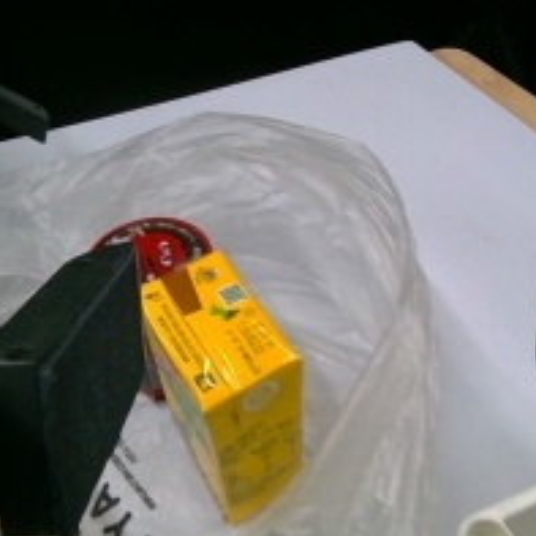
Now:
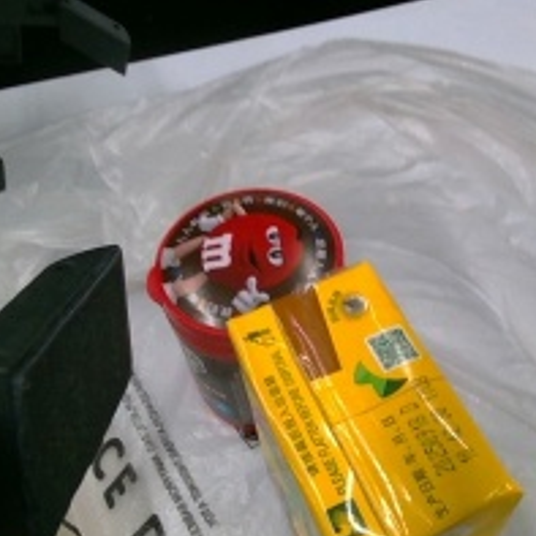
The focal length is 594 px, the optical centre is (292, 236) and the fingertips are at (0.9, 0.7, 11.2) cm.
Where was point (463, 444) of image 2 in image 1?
[271, 338]
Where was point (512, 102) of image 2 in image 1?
[317, 149]
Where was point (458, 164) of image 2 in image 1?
[296, 194]
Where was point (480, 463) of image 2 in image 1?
[279, 346]
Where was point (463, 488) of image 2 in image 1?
[270, 358]
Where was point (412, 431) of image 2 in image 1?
[242, 335]
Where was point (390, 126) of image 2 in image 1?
[244, 170]
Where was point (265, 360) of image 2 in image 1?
[157, 309]
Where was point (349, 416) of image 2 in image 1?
[207, 331]
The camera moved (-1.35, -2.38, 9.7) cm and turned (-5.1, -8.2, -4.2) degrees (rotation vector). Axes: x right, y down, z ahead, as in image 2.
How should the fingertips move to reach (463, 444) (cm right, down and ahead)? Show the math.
Same point in image 1: (271, 338)
Lens distortion: small
Corrected for the turn = (271, 338) rotated by (5.1, 8.2, 4.2) degrees = (351, 286)
Parallax in y = 286 − 444 = -158 px
Pixels from centre = 286 − 236 = 50 px
Depth = (focal length × move down − pixels from centre × move ahead) ÷ parallax = (594 × (-2.38) − 50 × 9.7) ÷ (-158) = (-1413.72 − 485) ÷ (-158) = -1898.72 ÷ (-158) = 12.0 cm
Right of the camera = (x − centre x) × depth ÷ focal length = (463 − 292) × 12.0 ÷ 594 = 3.5 cm
Down from the camera = (y − centre y) × depth ÷ focal length = (444 − 236) × 12.0 ÷ 594 = 4.2 cm
From the fingertips = (right, down, depth) − fingertips = (3.5, 4.2, 12.0) − (0.9, 0.7, 11.2) = (2.6, 3.5, 0.8) cm
Between the fingers? no
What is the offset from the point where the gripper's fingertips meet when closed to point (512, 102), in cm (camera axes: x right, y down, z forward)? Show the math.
Same point in image 1: (317, 149)
Lens distortion: small
Corrected for the turn = (317, 149) rotated by (5.1, 8.2, 4.2) degrees = (413, 97)
Parallax in x = 413 − 512 = -99 px
Pixels from centre = 413 − 292 = 121 px
Depth = (focal length × move right − pixels from centre × move ahead) ÷ parallax = (594 × (-1.35) − 121 × 9.7) ÷ (-99) = (-801.9 − 1173.7) ÷ (-99) = -1975.6 ÷ (-99) = 20.0 cm
Right of the camera = (x − centre x) × depth ÷ focal length = (512 − 292) × 20.0 ÷ 594 = 7.4 cm
Down from the camera = (y − centre y) × depth ÷ focal length = (102 − 236) × 20.0 ÷ 594 = -4.5 cm
From the fingertips = (right, down, depth) − fingertips = (7.4, -4.5, 20.0) − (0.9, 0.7, 11.2) = (6.5, -5.2, 8.8) cm
Between the fingers? no
